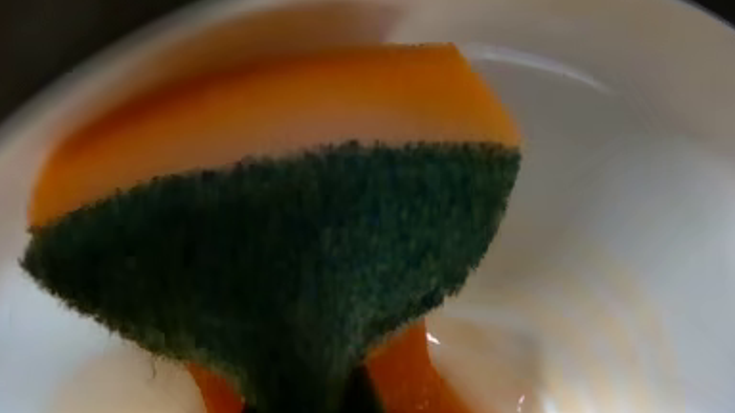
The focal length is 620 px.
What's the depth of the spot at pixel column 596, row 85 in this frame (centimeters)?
11.3 centimeters

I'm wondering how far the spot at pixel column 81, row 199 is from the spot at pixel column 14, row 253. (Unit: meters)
0.019 meters

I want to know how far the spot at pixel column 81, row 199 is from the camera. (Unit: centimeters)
8.1 centimeters

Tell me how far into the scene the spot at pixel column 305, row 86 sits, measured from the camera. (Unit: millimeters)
87 millimeters

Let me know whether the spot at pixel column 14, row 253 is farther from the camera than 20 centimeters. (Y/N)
N

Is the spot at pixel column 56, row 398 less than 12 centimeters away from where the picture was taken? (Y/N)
Y

